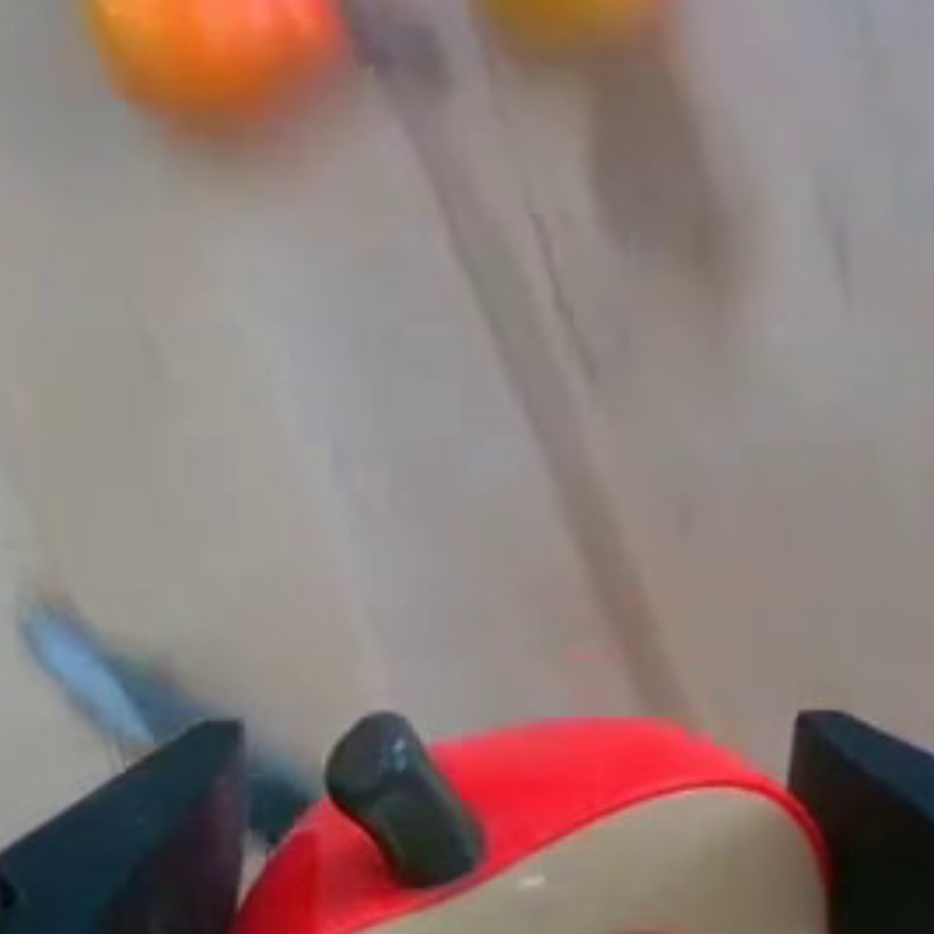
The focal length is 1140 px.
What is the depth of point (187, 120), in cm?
17.9
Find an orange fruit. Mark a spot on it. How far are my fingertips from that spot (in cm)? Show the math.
Where the fingertips would meet: at (537, 756), depth ~ 10.9 cm
Orange fruit: at (215, 19), depth ~ 15.5 cm
Forward = object depth - fingertip depth = 15.5 - 10.9 = 4.6 cm
Right of the fingertips ~ -4.0 cm
Down from the fingertips ~ -9.3 cm
Total distance = sqrt(forward**2 + right**2 + down**2) = sqrt(4.6**2 + (-4.0)**2 + (-9.3)**2) = 11.1 cm
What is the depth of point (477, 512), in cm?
17.0
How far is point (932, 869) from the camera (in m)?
0.081
